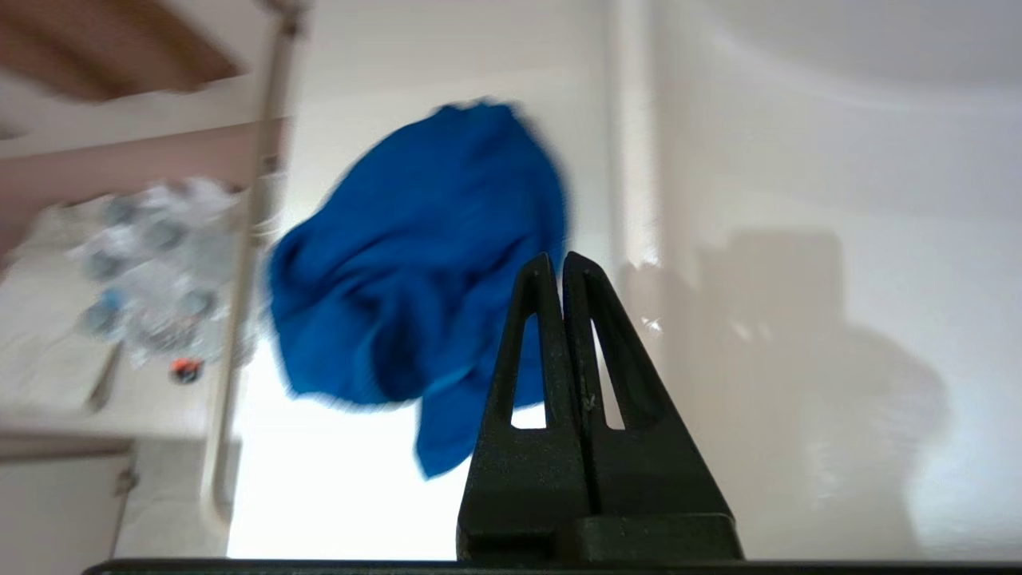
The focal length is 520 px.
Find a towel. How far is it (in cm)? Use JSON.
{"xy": [414, 272], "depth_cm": 24.5}
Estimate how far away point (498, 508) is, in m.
0.071
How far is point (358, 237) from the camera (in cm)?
24.2
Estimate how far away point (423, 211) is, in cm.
23.8
